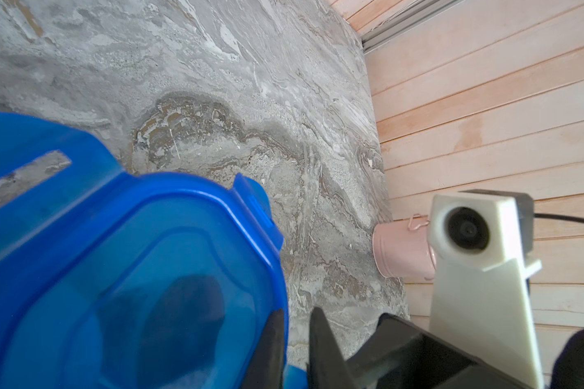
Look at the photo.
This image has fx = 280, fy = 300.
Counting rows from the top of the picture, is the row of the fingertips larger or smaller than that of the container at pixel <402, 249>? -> Larger.
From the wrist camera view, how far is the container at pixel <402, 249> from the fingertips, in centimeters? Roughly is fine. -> 39 centimeters.
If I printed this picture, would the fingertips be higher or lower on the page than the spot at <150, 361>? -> Higher.
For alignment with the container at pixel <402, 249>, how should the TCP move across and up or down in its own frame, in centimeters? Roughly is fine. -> 17 centimeters right, then 22 centimeters down.
